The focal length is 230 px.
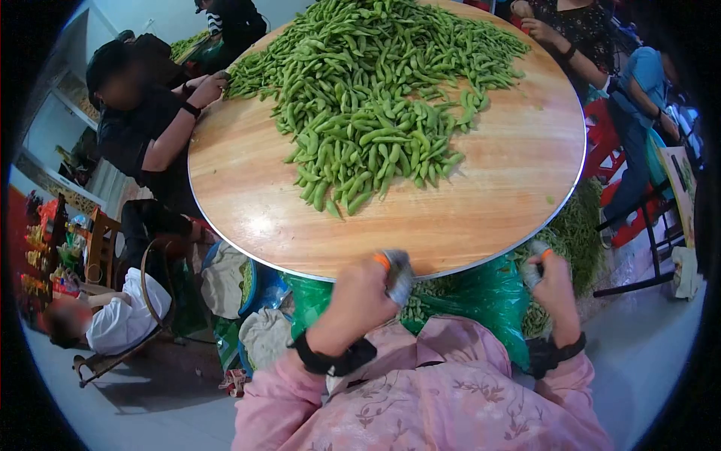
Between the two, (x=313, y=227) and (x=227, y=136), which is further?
(x=227, y=136)

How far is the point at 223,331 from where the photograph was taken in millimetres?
891

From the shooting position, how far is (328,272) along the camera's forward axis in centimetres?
32.4

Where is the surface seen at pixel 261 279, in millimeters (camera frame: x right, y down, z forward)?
(-508, 301, 1099)

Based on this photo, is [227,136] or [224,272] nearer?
[227,136]

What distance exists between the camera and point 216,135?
49.7cm

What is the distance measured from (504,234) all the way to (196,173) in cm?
66.2

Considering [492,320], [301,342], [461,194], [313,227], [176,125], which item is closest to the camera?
[301,342]

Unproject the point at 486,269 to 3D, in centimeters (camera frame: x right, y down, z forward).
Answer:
(28.5, 10.8, 45.5)

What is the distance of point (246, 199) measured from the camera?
0.40m

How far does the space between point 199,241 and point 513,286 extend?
1682 millimetres

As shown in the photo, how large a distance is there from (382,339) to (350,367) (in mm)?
149

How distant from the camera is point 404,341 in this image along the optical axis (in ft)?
1.24

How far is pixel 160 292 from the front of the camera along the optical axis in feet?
2.40

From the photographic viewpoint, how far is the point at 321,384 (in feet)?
0.80

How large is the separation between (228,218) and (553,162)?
631 mm

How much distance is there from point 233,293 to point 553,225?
1515 millimetres

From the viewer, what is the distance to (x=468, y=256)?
29.1cm

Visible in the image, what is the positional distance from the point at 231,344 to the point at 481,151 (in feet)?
3.88

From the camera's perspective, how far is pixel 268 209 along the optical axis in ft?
1.24

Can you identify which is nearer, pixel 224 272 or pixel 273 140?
pixel 273 140

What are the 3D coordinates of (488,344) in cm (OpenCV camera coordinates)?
(23.8, 22.6, 33.2)

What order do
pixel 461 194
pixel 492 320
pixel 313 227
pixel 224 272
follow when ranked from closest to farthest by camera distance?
1. pixel 461 194
2. pixel 313 227
3. pixel 492 320
4. pixel 224 272
